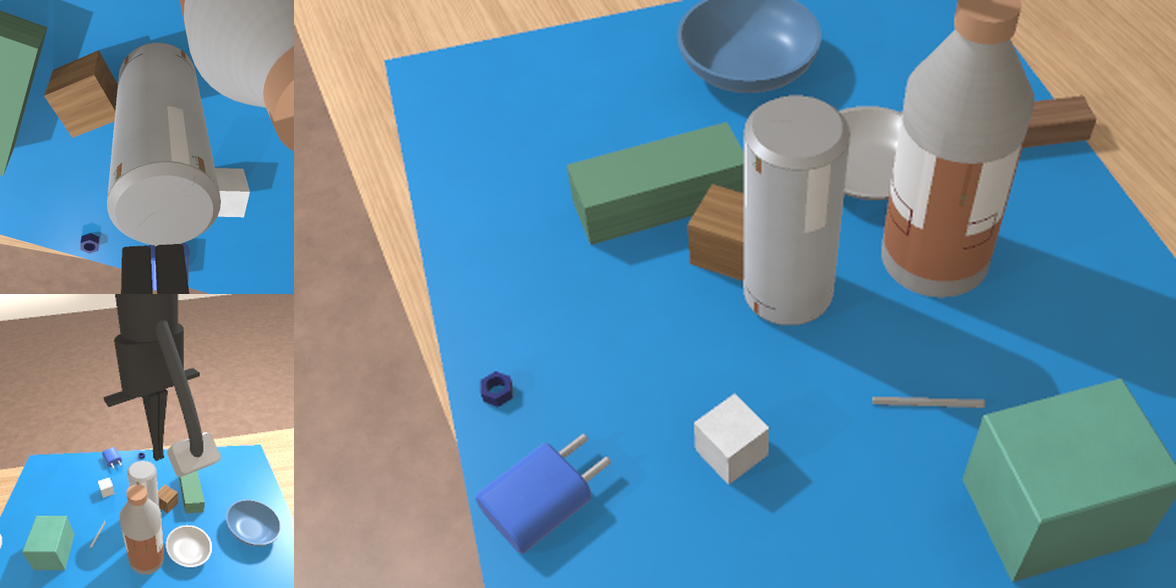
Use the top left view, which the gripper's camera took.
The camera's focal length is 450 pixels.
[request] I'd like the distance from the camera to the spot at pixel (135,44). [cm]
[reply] 30 cm
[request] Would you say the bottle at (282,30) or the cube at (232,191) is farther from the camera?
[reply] The cube
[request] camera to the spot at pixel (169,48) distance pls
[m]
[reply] 0.29 m
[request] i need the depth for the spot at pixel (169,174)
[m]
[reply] 0.20 m
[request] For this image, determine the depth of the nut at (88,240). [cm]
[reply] 40 cm
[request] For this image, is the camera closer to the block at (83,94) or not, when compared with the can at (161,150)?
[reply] No
